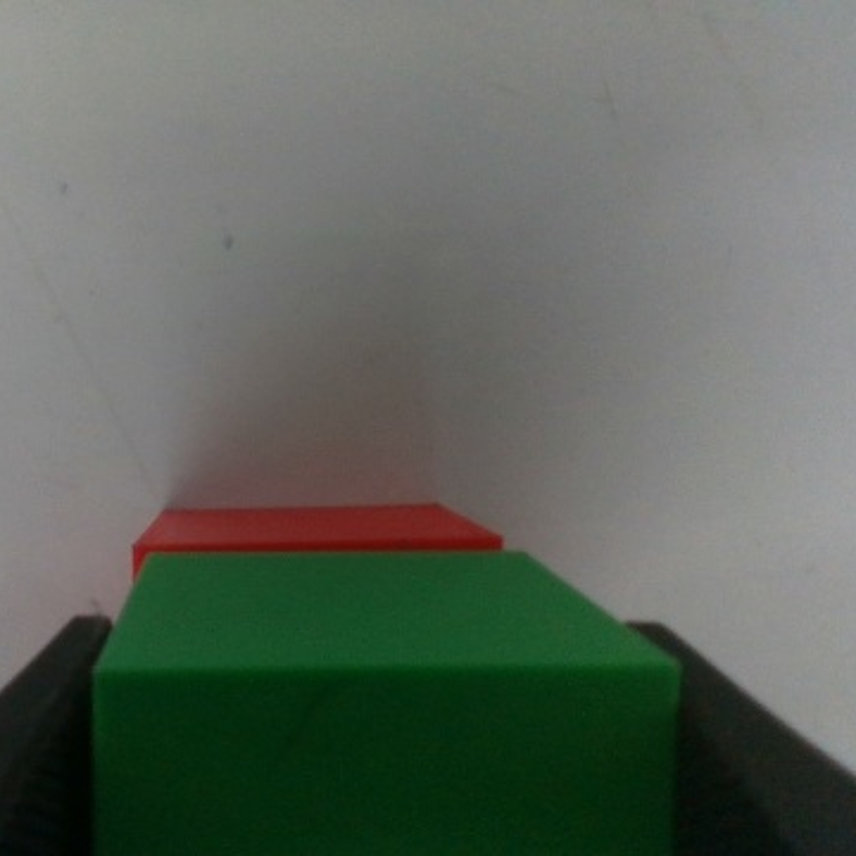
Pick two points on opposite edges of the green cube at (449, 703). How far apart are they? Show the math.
Actual span ≈ 5.3 cm
Edge pixels: (93, 703), (676, 703)
Span in pixels = 676 - 93 = 583 px
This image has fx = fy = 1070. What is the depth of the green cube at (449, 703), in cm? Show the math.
Distance from the camera = focal length * actual span / span in pixels = 1070 * 5.3 / 583 = 9.7 cm
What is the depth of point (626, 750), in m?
0.104
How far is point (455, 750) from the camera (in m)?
0.105
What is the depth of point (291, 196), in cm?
18.6
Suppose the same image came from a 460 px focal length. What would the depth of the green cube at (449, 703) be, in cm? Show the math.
Distance from the camera = focal length * actual span / span in pixels = 460 * 5.3 / 583 = 4.2 cm
